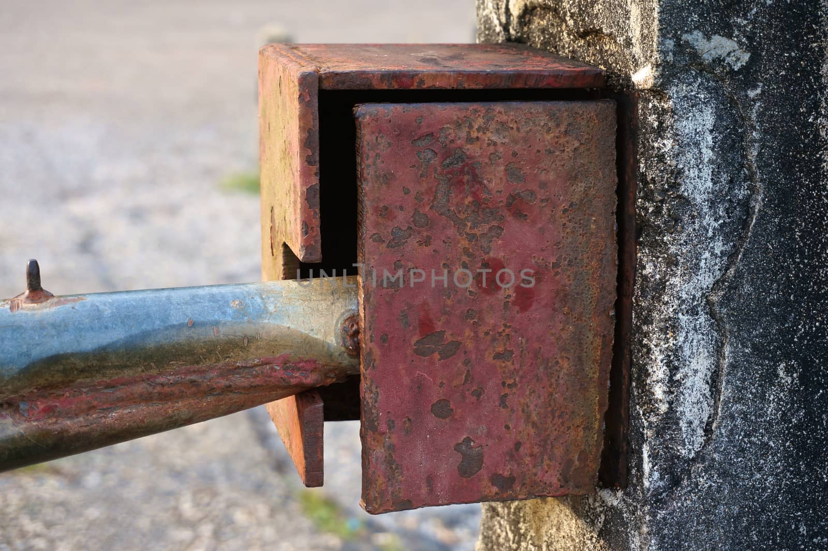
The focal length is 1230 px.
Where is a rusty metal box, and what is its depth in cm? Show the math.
Location: (451, 260)
Edges: (401, 45), (504, 498)
Size in pixels = √((504 − 401)² + (498 − 45)²) = 465 px
Physical size ≈ 21.0 cm
Depth = focal length × physical size ÷ size in pixels = 1230 × 21.0 ÷ 465 = 55.5 cm
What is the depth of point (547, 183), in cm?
55.0
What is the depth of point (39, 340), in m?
0.512
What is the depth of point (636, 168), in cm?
55.2
